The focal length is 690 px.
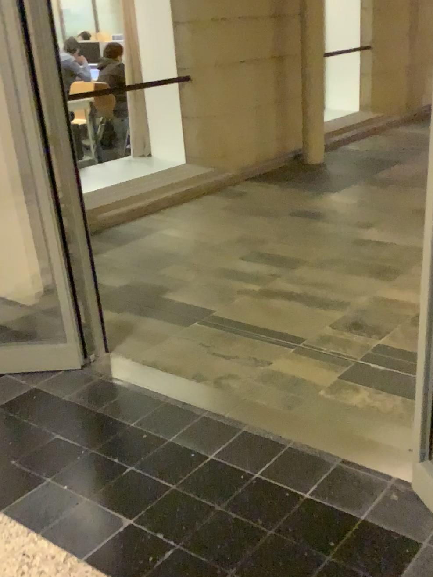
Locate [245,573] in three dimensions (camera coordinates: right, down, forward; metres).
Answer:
(0.08, 0.80, 1.91)

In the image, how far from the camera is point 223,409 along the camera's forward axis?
2.75 meters

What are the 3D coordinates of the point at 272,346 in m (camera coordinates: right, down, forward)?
(0.26, 0.27, 3.24)

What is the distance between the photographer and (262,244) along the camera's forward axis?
185 inches

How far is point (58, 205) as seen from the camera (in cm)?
299

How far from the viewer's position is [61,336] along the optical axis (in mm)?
3152

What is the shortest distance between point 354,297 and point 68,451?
5.94 ft

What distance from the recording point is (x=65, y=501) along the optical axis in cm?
229

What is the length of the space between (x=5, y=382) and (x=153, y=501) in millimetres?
1150

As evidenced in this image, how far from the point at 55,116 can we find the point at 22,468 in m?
1.41

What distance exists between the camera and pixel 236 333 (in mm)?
3410

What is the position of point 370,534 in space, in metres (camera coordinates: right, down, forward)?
(0.46, 0.73, 2.01)

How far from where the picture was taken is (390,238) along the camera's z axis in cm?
455

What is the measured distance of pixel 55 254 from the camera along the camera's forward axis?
10.1 feet

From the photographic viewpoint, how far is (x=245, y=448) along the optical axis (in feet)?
8.19

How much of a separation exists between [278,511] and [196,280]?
215 centimetres
